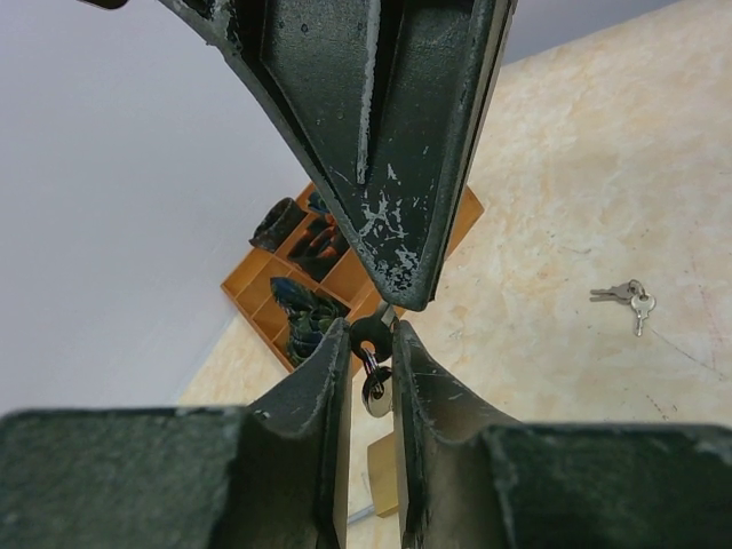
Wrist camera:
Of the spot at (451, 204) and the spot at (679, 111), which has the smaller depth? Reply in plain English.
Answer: The spot at (451, 204) is closer to the camera.
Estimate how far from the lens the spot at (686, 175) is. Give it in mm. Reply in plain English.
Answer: 348 mm, roughly.
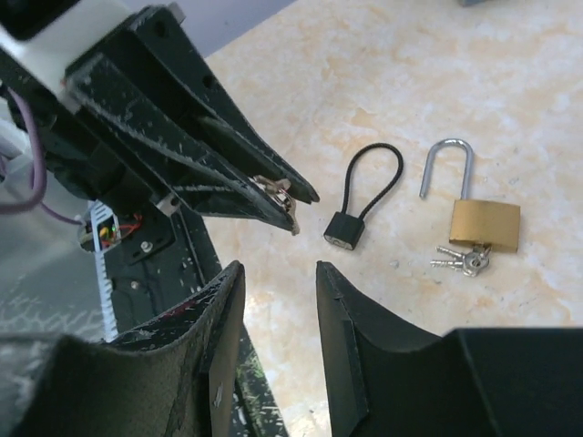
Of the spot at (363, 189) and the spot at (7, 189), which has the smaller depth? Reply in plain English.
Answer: The spot at (363, 189) is closer to the camera.
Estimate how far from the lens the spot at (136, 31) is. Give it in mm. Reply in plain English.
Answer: 166 mm, roughly.
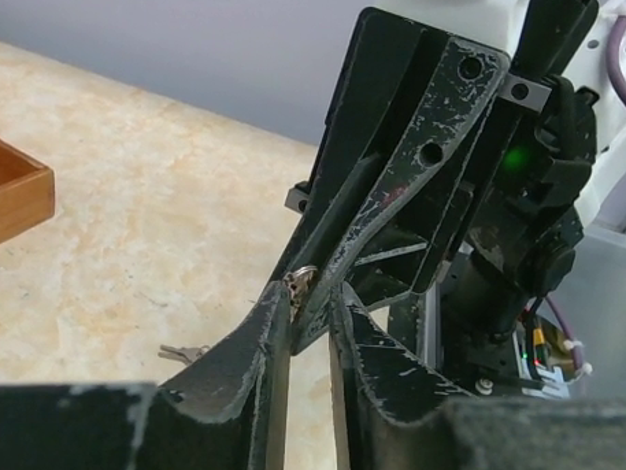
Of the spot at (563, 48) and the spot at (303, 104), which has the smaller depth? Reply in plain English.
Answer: The spot at (563, 48) is closer to the camera.
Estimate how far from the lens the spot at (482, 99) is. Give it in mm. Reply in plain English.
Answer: 178 mm, roughly.
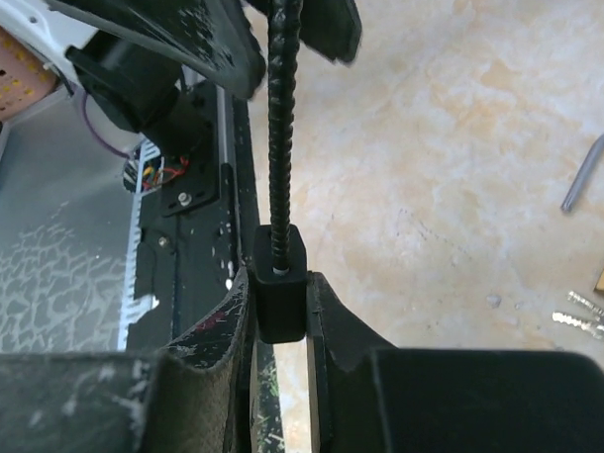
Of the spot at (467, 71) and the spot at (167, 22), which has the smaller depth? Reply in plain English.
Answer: The spot at (167, 22) is closer to the camera.
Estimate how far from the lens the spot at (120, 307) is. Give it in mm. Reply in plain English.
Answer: 384 mm, roughly.
